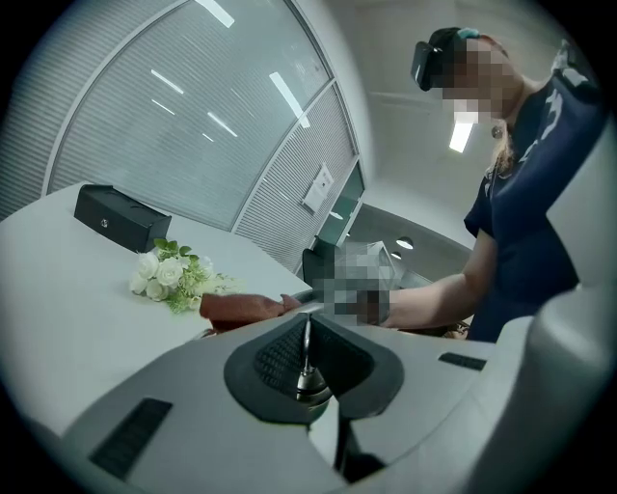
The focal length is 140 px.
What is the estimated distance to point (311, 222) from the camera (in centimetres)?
168.5

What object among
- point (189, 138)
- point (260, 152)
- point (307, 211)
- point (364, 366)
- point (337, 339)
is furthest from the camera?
point (307, 211)

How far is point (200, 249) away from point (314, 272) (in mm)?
768

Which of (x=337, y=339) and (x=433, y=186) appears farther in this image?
(x=433, y=186)

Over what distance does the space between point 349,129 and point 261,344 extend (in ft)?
6.734

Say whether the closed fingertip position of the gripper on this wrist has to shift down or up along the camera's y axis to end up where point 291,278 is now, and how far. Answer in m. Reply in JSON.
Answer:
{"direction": "down", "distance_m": 0.115}

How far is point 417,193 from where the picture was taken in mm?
2358

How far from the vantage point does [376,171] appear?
2.624 m

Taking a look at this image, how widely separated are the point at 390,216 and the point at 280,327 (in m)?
3.096

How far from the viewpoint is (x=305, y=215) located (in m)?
1.531

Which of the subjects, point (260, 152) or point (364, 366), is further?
point (260, 152)

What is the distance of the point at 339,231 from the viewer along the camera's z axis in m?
2.524

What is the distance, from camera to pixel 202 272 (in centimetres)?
24.6

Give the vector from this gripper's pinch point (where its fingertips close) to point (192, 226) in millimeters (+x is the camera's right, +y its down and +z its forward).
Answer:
(-560, -136, 482)

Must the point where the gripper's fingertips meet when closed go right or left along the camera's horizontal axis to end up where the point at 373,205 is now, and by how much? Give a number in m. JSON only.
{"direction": "right", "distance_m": 1.277}

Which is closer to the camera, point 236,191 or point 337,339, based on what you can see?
point 337,339

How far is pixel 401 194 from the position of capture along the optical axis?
8.125 ft

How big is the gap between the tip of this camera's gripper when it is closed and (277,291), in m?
0.391

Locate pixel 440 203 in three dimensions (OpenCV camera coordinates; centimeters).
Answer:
(253.5, -77.2, 216.1)

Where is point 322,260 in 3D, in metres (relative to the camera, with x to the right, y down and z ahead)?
(0.121, 0.140, 1.151)

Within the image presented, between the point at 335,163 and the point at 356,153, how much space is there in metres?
0.535

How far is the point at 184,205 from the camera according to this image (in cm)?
63.6

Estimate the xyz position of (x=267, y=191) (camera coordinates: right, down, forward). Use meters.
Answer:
(-0.298, -0.389, 1.036)

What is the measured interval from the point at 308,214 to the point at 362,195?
166.3 cm

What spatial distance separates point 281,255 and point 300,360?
1.442 metres

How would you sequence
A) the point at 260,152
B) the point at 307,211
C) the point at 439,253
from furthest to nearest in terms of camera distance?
the point at 439,253, the point at 307,211, the point at 260,152

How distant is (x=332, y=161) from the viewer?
147.6cm
